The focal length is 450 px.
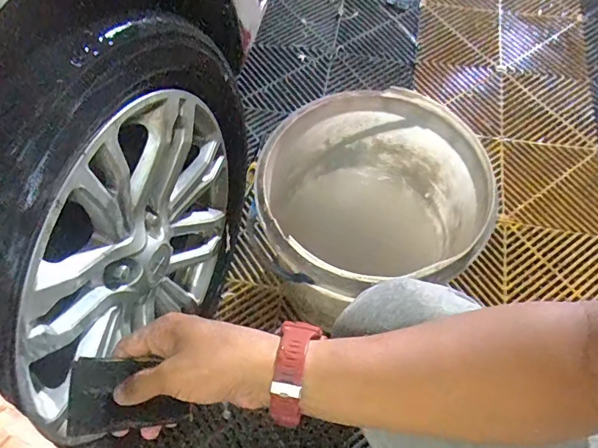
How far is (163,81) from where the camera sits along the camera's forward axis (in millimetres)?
458

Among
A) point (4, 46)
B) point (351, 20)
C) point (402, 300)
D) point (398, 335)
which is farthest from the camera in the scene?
point (351, 20)

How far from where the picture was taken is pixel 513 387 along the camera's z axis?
1.040 ft

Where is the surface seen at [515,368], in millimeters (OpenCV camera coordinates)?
(152, 101, 318)

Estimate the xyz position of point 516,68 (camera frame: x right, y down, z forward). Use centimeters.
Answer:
(50.0, -35.7, 104.4)

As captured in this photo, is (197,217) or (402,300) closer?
(402,300)

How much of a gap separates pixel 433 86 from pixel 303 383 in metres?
0.88

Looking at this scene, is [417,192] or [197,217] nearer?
[197,217]

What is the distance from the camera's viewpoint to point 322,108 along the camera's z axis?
2.085ft

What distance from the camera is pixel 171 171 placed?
54.4 centimetres

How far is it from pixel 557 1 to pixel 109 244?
1.24 meters

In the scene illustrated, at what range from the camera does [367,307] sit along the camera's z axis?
42.6 centimetres

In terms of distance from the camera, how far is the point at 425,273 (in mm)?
506

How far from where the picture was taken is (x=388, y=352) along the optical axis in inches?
13.33

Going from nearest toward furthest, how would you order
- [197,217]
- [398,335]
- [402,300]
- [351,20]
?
1. [398,335]
2. [402,300]
3. [197,217]
4. [351,20]

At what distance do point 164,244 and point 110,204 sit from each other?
5.57 inches

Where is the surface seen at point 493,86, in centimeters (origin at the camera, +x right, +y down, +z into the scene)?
(44.1, -31.3, 103.1)

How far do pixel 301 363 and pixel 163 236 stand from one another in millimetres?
294

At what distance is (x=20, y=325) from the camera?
35.4 centimetres

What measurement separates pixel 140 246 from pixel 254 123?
1.893 ft

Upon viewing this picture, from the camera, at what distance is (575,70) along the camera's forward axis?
102.8 centimetres

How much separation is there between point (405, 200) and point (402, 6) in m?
0.63

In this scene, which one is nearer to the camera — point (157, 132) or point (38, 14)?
point (38, 14)
